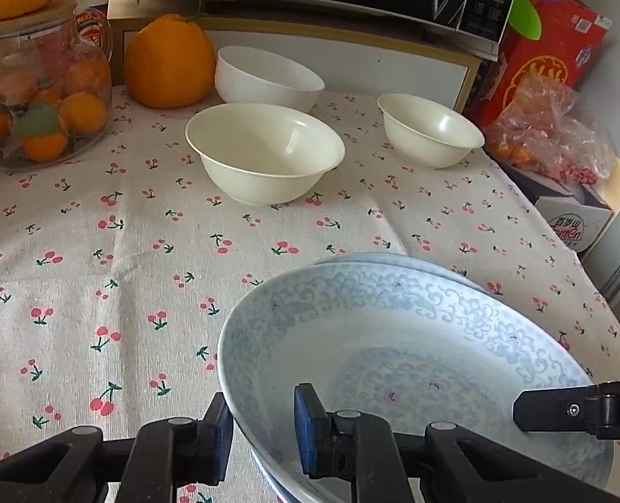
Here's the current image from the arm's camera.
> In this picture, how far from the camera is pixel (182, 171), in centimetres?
33.2
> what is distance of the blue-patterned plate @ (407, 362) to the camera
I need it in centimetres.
19.9
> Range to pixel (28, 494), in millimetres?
53
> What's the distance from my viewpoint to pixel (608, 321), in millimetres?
314
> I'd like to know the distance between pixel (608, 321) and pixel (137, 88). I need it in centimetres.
49.0
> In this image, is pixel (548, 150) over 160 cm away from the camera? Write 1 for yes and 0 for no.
0
